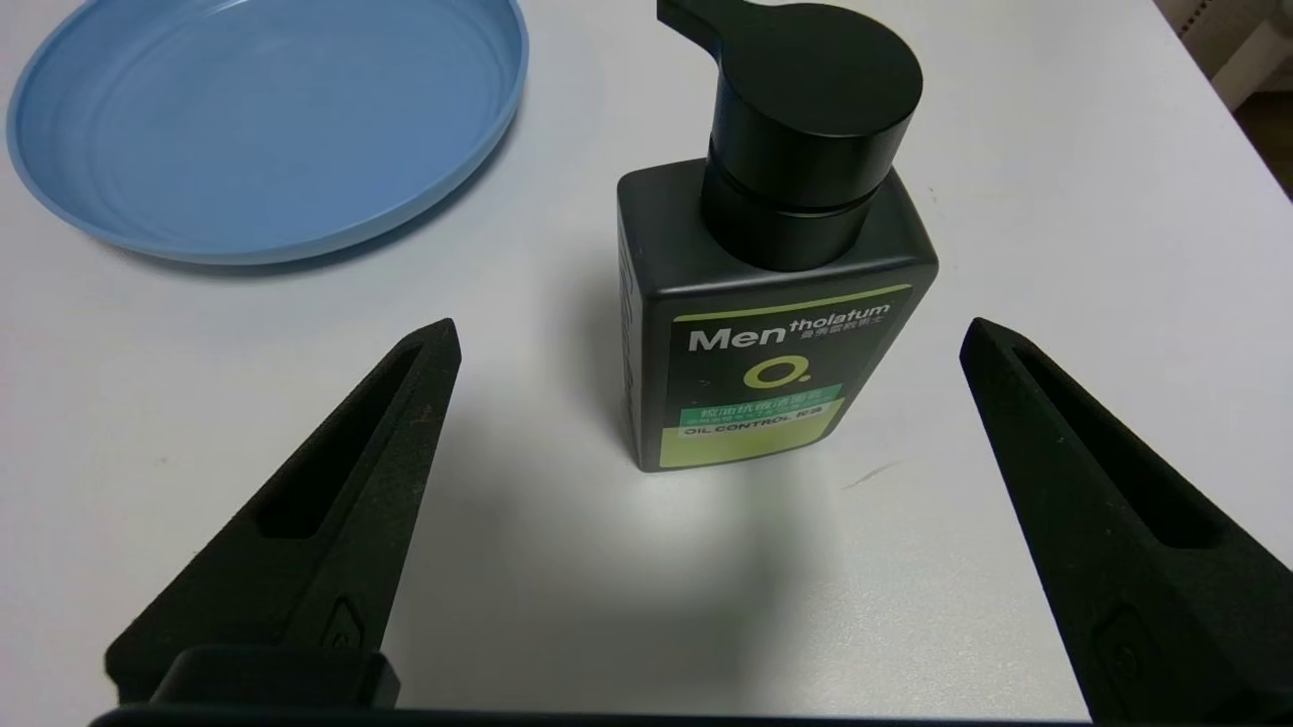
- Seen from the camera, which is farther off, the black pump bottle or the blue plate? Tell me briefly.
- The blue plate is the farther one.
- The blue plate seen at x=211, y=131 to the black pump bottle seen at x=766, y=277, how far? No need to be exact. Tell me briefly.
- I'd say 27 cm.
